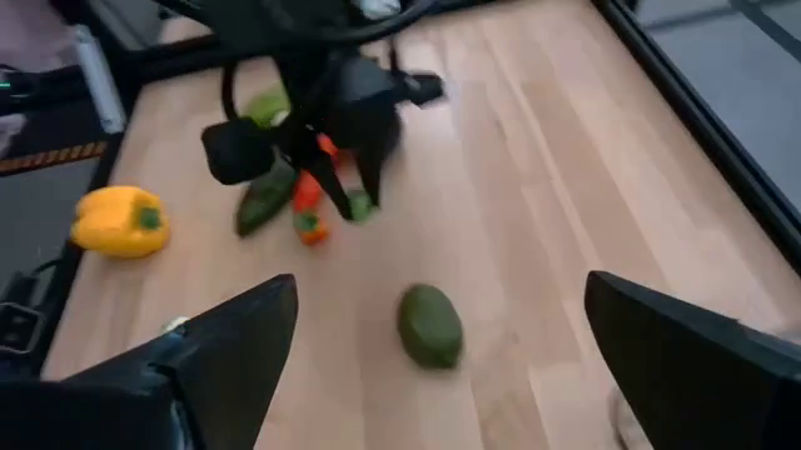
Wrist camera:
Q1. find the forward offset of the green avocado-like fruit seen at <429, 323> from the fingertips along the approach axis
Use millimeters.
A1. 182

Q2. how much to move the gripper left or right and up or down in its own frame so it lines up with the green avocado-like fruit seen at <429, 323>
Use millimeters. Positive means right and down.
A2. 15, 132

